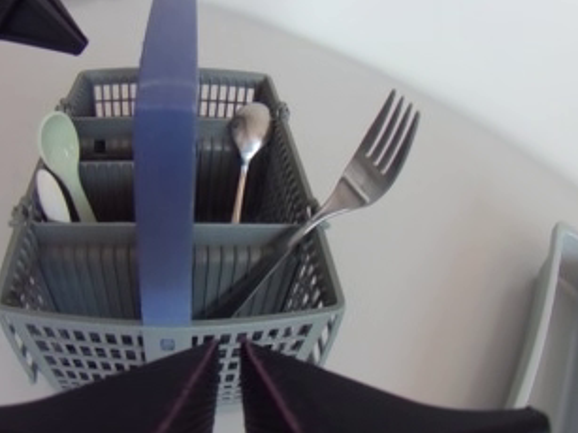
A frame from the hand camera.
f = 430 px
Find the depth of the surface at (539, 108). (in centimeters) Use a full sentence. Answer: The range from the camera to the surface at (539, 108) is 57.4cm.
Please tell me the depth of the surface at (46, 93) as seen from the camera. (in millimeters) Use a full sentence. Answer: In this image, the depth of the surface at (46, 93) is roughly 477mm.
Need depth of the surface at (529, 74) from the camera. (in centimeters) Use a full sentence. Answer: The estimated depth of the surface at (529, 74) from the camera is 55.8cm.
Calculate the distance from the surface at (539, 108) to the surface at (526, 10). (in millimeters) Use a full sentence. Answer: The real-world distance between the surface at (539, 108) and the surface at (526, 10) is approximately 152mm.
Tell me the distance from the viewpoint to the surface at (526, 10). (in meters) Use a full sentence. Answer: In this image, the depth of the surface at (526, 10) is roughly 0.512m.
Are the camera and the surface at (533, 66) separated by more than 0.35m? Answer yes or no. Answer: Yes.
